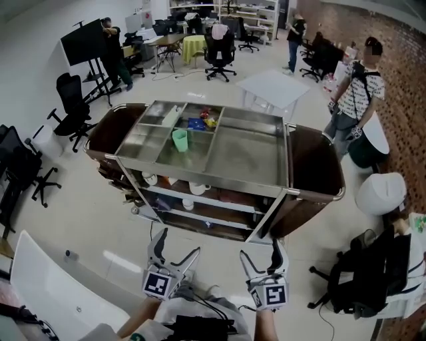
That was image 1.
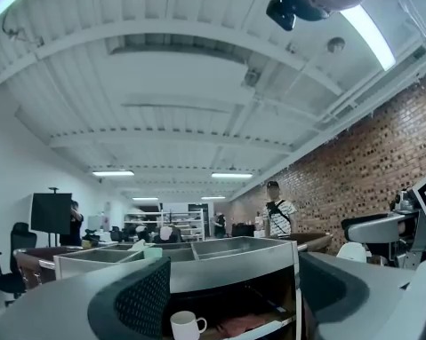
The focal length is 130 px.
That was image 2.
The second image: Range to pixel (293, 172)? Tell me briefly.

Depth: 3.08 m.

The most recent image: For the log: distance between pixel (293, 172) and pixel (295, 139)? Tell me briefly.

The distance is about 0.85 m.

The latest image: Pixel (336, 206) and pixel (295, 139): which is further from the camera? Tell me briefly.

Pixel (295, 139) is the more distant one.

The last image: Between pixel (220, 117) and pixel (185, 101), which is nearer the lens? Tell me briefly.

The closer one is pixel (185, 101).

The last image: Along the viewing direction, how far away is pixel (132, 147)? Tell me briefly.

I'd say 3.13 m.

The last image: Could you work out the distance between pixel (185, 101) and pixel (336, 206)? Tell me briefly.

Roughly 3.02 m.

